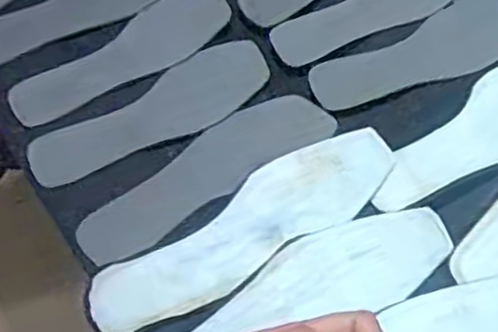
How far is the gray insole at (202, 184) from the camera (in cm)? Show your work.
Edge pixels: (81, 249), (313, 105)
Real size: about 24.6 cm
Size in the image = sqrt((313 - 81)^2 + (249 - 105)^2) = 273 px
Focal length: about 660 px
Depth = focal length * real size / size in the image = 660 * 24.6 / 273 = 59.5 cm
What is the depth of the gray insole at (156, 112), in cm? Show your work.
Edge pixels: (35, 179), (263, 57)
Real size: about 24.5 cm
Size in the image = sqrt((263 - 35)^2 + (179 - 57)^2) = 259 px
Depth = focal length * real size / size in the image = 660 * 24.5 / 259 = 62.4 cm
